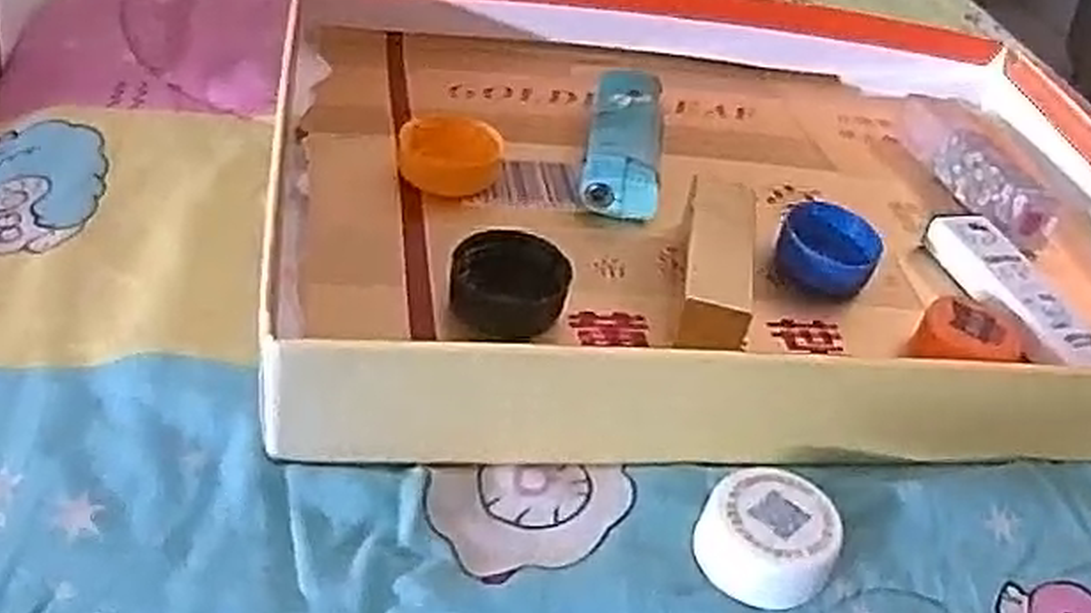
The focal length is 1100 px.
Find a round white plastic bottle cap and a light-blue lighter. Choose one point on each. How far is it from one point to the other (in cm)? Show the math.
Round white plastic bottle cap: at (767, 541), depth ≈ 21.8 cm
Light-blue lighter: at (620, 188), depth ≈ 30.7 cm
Gap across the image ≈ 9.5 cm
Depth gap = 30.7 - 21.8 = 8.9 cm
Total distance = √(gap across the image² + depth gap²) = √(9.5² + 8.9²) = 13.0 cm
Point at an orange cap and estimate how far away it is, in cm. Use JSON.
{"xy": [454, 156], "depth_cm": 31.3}
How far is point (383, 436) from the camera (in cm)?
22.6
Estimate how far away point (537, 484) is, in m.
0.237
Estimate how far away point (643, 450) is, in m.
0.242
